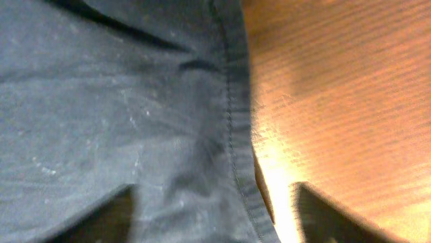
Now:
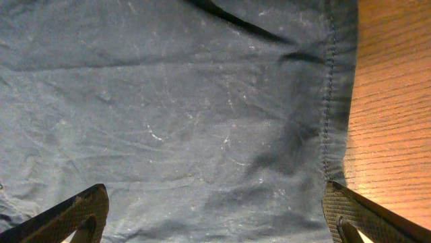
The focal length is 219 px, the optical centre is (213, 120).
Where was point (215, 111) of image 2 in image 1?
[117, 132]
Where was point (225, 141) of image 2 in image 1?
[136, 164]
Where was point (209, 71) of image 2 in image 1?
[99, 86]
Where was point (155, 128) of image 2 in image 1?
[44, 160]
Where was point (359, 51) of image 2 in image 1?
[256, 57]
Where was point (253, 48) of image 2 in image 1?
[146, 57]
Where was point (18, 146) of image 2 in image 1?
out of view
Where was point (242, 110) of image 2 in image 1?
[148, 128]
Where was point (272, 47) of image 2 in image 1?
[167, 56]
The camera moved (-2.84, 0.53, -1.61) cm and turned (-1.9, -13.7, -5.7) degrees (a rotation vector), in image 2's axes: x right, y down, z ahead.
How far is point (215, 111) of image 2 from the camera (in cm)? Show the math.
In image 1: (117, 132)
Lens distortion: small
Corrected for the turn = (117, 132) rotated by (1.9, 13.7, 5.7) degrees = (174, 118)
Shift in x = 174 - 215 = -41 px
Pixels from centre = 174 - 213 = -39 px
Depth = (focal length * move right - pixels from centre * move ahead) / shift = (219 * (-2.84) - (-39) * (-1.61)) / (-41) = (-621.96 - 62.79) / (-41) = -684.75 / (-41) = 16.7 cm
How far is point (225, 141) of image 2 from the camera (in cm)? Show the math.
In image 1: (136, 164)
Lens distortion: small
Corrected for the turn = (136, 164) rotated by (1.9, 13.7, 5.7) degrees = (188, 149)
Shift in x = 188 - 225 = -37 px
Pixels from centre = 188 - 213 = -25 px
Depth = (focal length * move right - pixels from centre * move ahead) / shift = (219 * (-2.84) - (-25) * (-1.61)) / (-37) = (-621.96 - 40.25) / (-37) = -662.21 / (-37) = 17.9 cm
